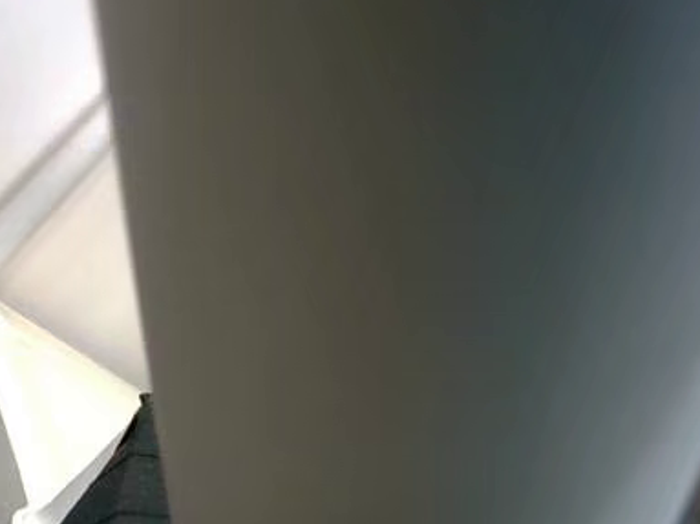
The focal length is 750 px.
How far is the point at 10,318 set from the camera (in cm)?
64.2

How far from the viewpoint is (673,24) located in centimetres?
3.8

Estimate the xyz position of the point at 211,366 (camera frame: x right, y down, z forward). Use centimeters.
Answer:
(-0.9, 0.7, 4.9)

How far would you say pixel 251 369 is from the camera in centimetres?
4.8

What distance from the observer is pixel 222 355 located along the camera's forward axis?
1.89 inches

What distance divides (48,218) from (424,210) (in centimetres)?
65.5

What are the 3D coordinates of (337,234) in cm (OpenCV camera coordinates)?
(-0.1, -0.2, 4.3)

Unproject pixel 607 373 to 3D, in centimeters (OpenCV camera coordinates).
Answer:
(1.6, 0.7, 4.7)

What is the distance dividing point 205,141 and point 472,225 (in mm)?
16

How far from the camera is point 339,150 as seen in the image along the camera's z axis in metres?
0.04

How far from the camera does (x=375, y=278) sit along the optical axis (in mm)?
43

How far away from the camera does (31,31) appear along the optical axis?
0.59m

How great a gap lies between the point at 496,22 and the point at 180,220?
0.02 meters

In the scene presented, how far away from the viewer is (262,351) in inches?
1.83

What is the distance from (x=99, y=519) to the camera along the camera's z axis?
6.8cm

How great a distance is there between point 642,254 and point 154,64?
30mm
